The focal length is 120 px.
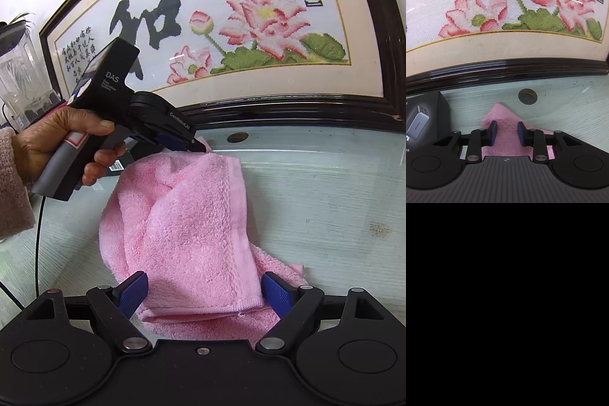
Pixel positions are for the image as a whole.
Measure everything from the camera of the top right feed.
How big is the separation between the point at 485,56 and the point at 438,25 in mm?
91

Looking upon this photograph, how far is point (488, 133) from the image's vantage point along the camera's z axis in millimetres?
105

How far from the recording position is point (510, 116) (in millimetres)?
182

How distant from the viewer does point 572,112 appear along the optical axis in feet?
0.635

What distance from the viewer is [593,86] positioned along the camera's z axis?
0.231 metres

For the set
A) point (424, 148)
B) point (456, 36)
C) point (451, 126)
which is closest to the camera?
point (424, 148)

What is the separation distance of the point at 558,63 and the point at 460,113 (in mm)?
195

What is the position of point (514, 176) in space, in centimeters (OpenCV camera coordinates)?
(0.3, 3.6, 4.7)

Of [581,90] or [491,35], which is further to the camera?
[581,90]

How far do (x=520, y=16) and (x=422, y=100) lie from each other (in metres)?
0.187

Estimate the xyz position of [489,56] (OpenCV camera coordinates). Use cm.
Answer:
(-2.7, -7.1, 17.2)

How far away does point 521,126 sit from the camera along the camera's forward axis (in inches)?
4.92

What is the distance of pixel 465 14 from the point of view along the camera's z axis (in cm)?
11.8

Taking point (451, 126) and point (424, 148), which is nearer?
point (424, 148)

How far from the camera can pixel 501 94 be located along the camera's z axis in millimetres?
206

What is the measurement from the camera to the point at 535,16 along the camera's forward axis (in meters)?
0.135

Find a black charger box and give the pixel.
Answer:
(416, 125)

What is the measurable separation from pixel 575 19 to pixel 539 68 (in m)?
0.117
